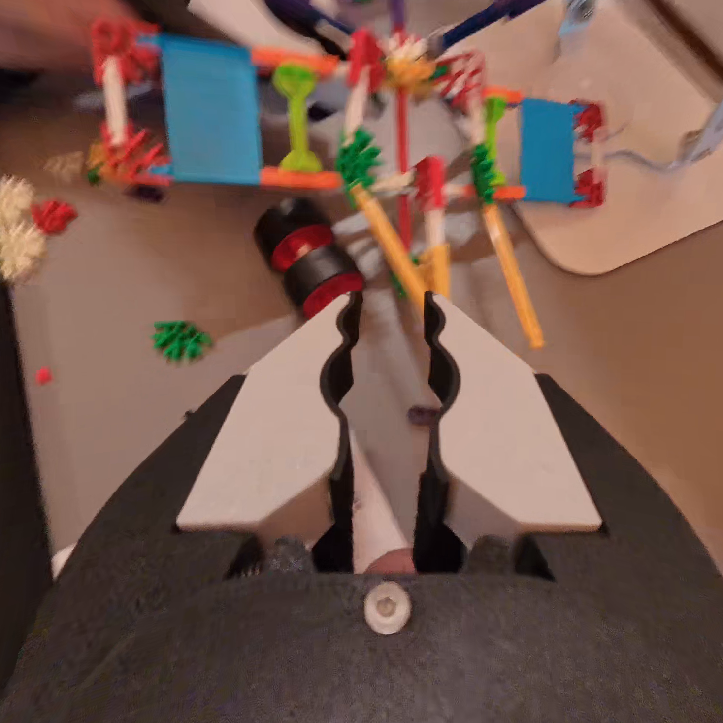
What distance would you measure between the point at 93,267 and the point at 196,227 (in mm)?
66

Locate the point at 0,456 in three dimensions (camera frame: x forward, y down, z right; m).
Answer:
(0.216, 0.045, -0.176)

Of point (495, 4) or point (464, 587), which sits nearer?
point (464, 587)

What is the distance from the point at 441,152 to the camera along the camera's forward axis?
0.854 feet

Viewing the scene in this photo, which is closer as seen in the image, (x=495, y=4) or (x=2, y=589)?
(x=495, y=4)

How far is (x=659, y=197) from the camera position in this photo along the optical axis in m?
0.235

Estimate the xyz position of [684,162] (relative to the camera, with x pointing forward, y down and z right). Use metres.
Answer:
(0.224, -0.126, 0.204)

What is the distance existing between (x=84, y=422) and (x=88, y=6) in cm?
21.6

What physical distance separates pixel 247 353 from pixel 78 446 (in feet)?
0.327

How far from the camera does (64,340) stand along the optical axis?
248mm

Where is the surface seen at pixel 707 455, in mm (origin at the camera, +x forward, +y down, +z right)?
(201, 49, 186)

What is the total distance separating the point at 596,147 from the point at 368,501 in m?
0.248

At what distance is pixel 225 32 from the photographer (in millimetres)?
178

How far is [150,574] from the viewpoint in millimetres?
61

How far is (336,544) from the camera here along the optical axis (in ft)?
0.634

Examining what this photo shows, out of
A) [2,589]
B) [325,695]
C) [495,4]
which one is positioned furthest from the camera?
[2,589]

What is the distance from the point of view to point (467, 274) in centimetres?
23.7

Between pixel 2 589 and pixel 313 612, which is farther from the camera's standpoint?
pixel 2 589

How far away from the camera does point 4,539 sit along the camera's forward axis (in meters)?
0.206

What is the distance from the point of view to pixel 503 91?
0.198 m

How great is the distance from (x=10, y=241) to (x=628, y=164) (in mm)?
401

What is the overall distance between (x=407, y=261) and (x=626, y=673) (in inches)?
6.18

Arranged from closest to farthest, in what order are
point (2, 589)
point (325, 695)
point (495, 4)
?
1. point (325, 695)
2. point (495, 4)
3. point (2, 589)
